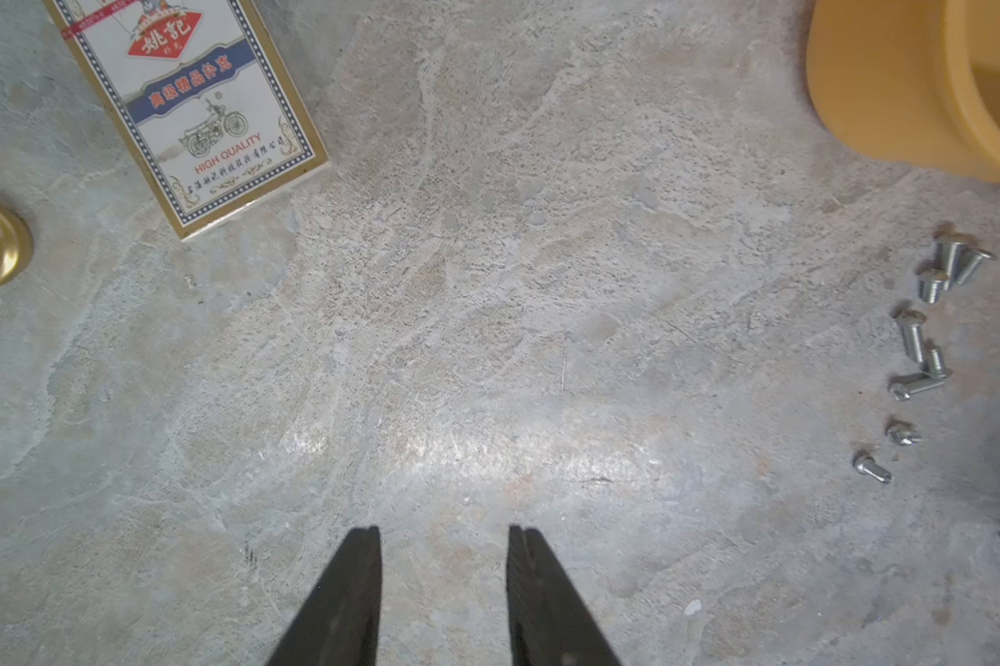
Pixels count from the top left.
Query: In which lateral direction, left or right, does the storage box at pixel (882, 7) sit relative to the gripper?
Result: right
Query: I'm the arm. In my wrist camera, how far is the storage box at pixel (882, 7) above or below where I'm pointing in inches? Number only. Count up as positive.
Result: 3.5
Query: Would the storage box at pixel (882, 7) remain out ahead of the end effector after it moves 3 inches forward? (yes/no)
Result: Yes.
